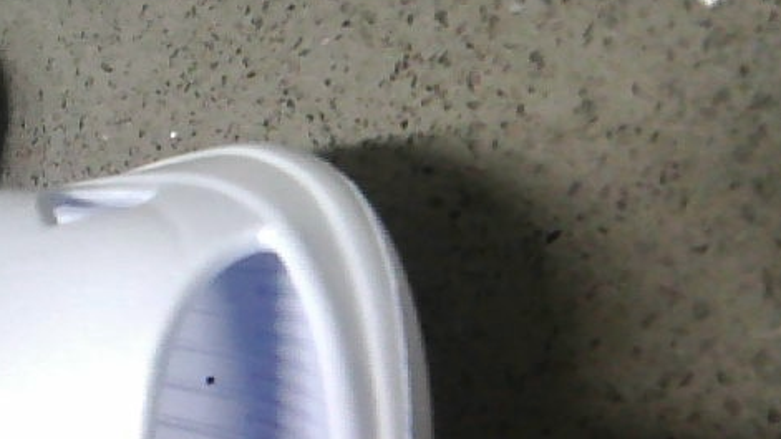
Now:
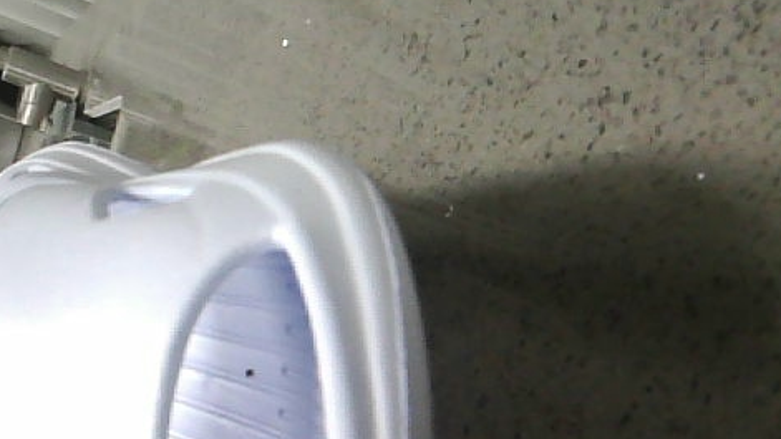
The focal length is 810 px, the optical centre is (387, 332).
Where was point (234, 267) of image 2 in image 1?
moved
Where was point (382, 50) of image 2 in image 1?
out of view
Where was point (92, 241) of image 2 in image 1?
moved
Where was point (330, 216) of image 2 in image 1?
moved
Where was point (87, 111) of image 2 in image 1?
out of view
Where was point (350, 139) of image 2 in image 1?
out of view
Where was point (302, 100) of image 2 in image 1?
out of view
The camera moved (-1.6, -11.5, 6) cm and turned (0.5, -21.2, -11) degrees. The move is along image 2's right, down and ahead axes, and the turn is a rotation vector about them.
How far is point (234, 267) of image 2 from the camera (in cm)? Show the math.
Same point in image 1: it moved, so can't triangulate
Depth ≈ 12.2 cm
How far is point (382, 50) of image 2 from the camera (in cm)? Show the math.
Same point in image 1: out of view, so can't triangulate
Depth ≈ 34.3 cm
